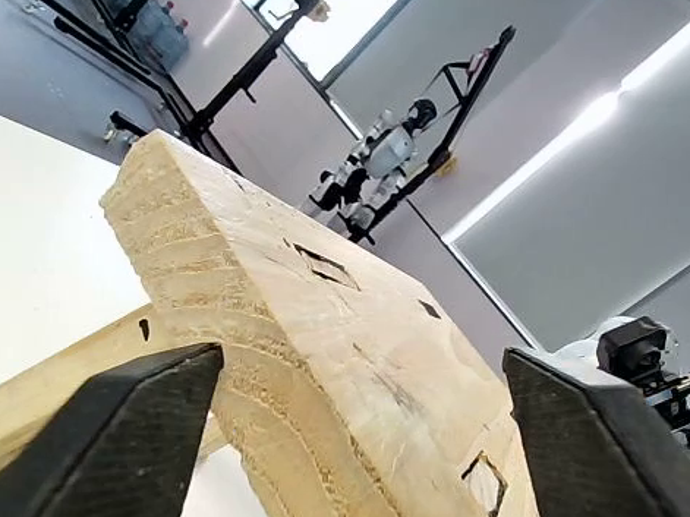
**I'd like the distance from the camera to the spot at (375, 454). (Unit: metres)**
0.096

**Could you check which is nearer to the camera, the spot at (229, 236) or the spot at (271, 363)?**
spot at (271, 363)

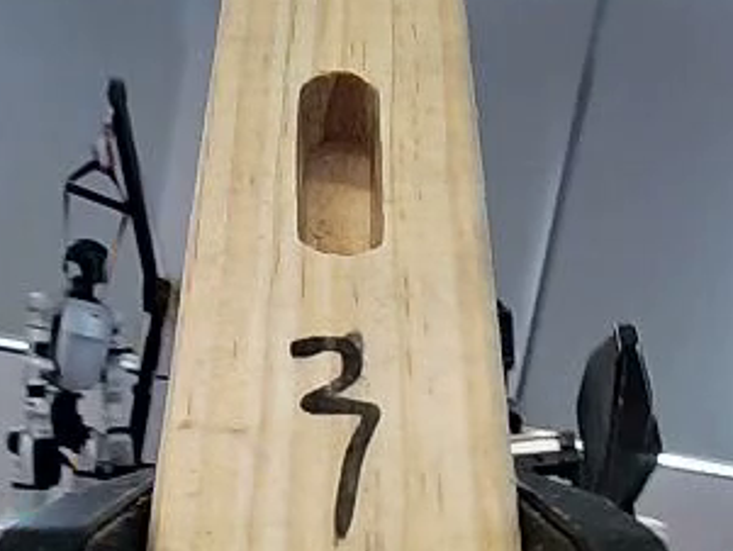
**I'd like the distance from the camera to the spot at (325, 257). (Unit: metres)**
0.091

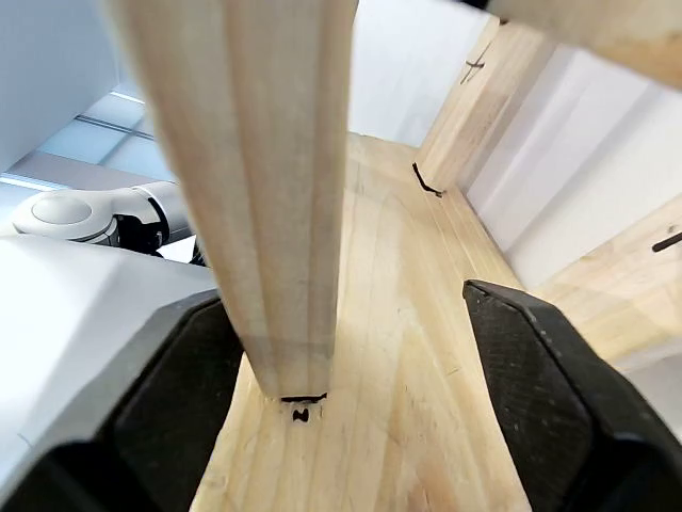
**I'd like the distance from the camera to the spot at (130, 25). (Unit: metres)**
0.039

